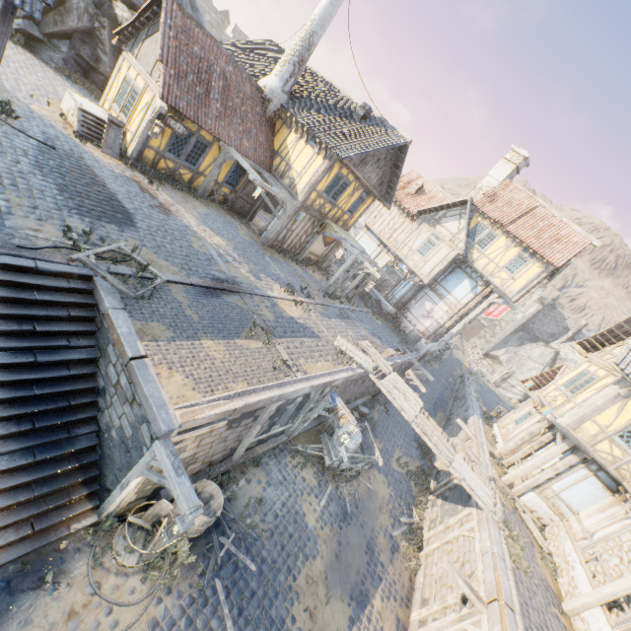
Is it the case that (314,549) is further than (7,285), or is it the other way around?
(314,549)

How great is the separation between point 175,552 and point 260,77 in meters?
21.8

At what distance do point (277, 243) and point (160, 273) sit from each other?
32.2 feet

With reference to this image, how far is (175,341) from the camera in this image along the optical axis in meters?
7.51

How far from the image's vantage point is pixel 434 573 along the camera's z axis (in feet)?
37.3

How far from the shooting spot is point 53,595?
5.64 metres

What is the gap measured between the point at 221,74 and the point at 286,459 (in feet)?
53.8

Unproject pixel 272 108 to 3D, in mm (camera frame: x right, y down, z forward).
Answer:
(-2251, -10843, 16562)

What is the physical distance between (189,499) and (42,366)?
13.2ft

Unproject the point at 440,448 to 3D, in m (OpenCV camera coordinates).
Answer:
(5.03, 5.35, 12.73)

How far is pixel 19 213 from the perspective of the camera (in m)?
7.06

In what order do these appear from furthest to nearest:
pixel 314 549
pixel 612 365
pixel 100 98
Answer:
pixel 100 98
pixel 612 365
pixel 314 549

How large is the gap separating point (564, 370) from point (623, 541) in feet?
32.5

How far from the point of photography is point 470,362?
3806 cm

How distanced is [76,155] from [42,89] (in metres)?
5.07

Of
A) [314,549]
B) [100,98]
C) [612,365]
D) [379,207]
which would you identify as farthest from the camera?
[379,207]

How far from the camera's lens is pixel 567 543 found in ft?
42.0

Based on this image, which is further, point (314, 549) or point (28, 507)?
point (314, 549)

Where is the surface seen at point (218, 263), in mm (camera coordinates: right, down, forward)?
(-3675, -1958, 11938)

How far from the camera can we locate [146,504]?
25.0 feet

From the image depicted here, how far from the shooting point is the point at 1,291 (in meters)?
5.87

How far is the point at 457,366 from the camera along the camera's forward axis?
114ft

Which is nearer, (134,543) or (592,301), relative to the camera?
(134,543)
